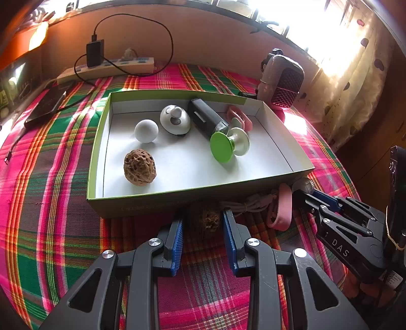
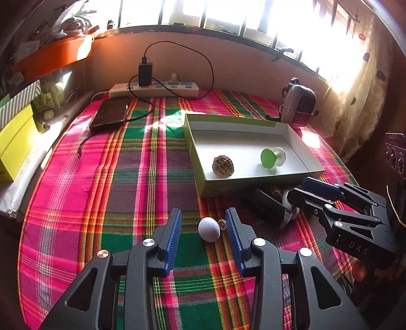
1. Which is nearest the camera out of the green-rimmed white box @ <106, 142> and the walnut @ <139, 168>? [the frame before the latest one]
the walnut
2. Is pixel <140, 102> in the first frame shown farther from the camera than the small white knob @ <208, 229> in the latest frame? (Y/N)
Y
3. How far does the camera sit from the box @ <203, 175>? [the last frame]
about 0.169 m
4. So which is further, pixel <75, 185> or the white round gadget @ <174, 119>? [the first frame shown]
the white round gadget @ <174, 119>
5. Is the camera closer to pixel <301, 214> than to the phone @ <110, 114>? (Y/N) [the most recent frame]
Y
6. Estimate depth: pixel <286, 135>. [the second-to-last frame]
about 0.205 m
